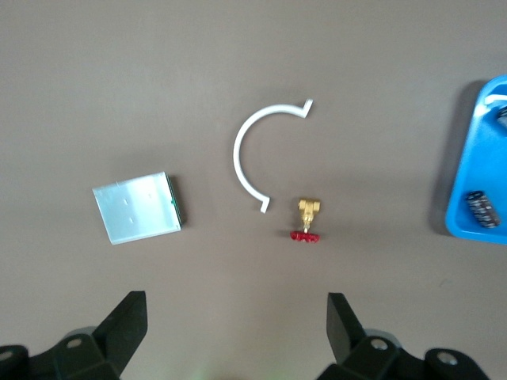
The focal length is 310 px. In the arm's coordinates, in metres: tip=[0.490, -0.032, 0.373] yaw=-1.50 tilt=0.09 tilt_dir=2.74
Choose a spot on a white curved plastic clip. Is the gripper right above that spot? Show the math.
White curved plastic clip: pixel (279, 108)
Going straight down, the gripper lands at: (258, 195)
Gap right in the picture ≈ 0.036 m
Gap up in the picture ≈ 0.141 m
Picture right, in the arm's axes = (cos(yaw), sin(yaw)) = (cos(-1.50), sin(-1.50)) = (0.071, -0.997)
Picture up, in the arm's axes = (-sin(yaw), cos(yaw)) = (0.997, 0.071)
Move = gap right * picture right + gap up * picture up = 0.036 * (0.071, -0.997) + 0.141 * (0.997, 0.071) = (0.143, -0.026) m
Target = tip + move = (0.490, -0.032) + (0.143, -0.026) = (0.633, -0.058) m
Length of the move = sqrt(0.143^2 + (-0.026)^2) = 0.145 m
Lined up (within 0.02 m)? 0.145 >= 0.02, so no
